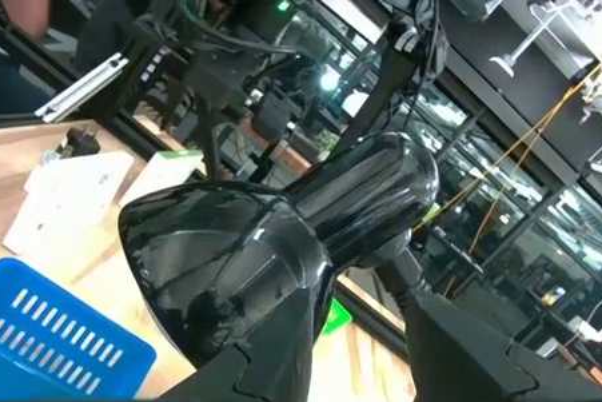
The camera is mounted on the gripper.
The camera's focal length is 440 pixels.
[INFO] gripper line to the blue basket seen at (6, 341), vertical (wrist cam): 10.5 centimeters down
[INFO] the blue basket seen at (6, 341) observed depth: 27.8 centimeters
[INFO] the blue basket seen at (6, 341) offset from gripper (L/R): 21.9 centimeters left
